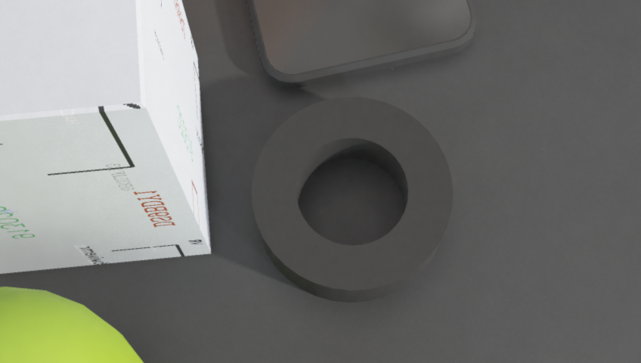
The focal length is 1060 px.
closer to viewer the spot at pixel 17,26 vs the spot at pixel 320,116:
spot at pixel 17,26
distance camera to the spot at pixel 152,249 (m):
0.30
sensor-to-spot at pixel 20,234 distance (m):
0.28
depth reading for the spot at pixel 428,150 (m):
0.31
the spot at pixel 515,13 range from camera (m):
0.34
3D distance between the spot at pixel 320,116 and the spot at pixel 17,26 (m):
0.12
